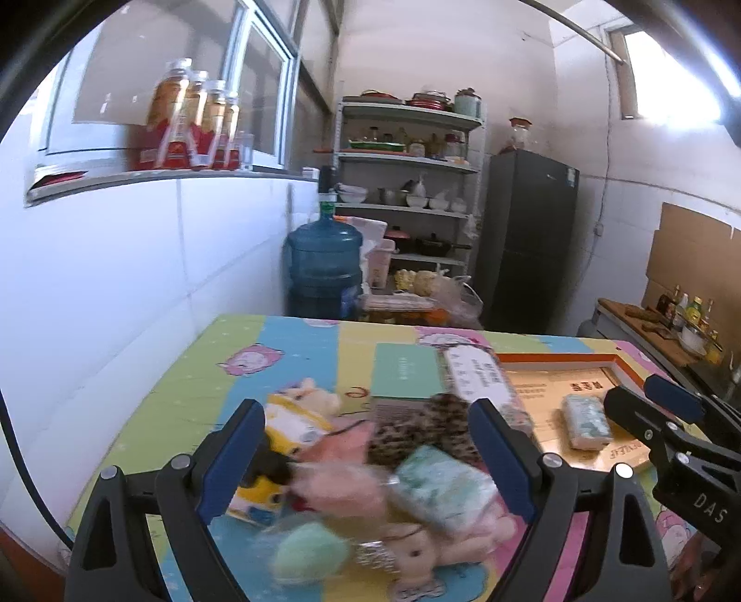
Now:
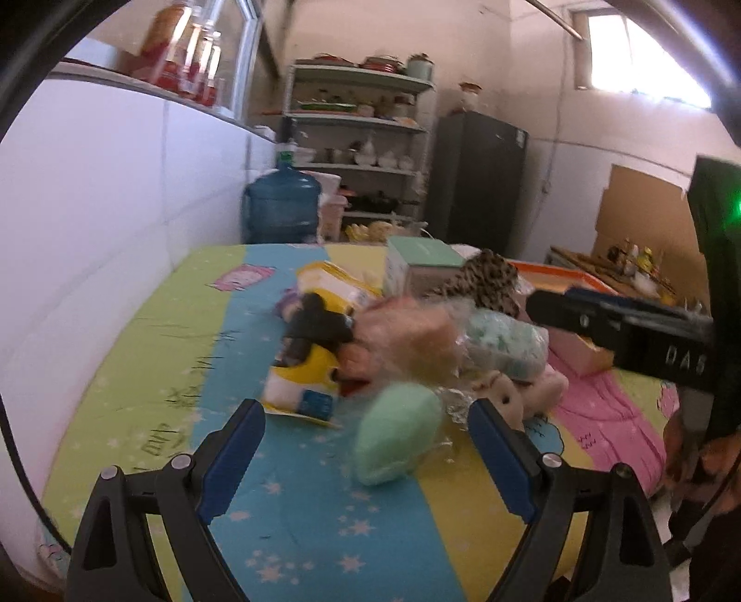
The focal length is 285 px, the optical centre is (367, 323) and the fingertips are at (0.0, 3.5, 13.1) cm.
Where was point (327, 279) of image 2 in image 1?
[282, 417]
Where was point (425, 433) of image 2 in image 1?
[324, 566]
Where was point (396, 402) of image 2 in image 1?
[304, 540]
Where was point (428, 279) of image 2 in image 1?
[393, 409]
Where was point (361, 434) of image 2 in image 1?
[279, 552]
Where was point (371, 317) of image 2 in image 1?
[307, 463]
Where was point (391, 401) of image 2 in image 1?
[300, 538]
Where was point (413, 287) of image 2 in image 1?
[379, 414]
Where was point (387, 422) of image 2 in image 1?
[295, 551]
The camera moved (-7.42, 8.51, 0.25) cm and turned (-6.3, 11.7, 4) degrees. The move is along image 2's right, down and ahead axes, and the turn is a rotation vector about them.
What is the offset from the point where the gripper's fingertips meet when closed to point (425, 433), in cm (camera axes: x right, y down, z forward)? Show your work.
In image 1: (324, 566)
Lens distortion: too large to triangulate
Estimated depth ≈ 13.4 cm
Right of the camera ≈ 2.9 cm
Down from the camera ≈ 5.5 cm
Offset = (right, down, depth) - fingertips = (2.9, 5.5, 13.4) - (0.0, 3.5, 13.1) = (2.9, 2.0, 0.3) cm
If I closed now, would that point be between the fingertips? no
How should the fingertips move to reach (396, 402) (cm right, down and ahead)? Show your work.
In image 1: (304, 540)
Lens distortion: too large to triangulate
Estimated depth ≈ 13.9 cm
Right of the camera ≈ 1.5 cm
Down from the camera ≈ 4.0 cm
Offset = (right, down, depth) - fingertips = (1.5, 4.0, 13.9) - (0.0, 3.5, 13.1) = (1.5, 0.5, 0.8) cm
If I closed now, would that point be between the fingertips? maybe
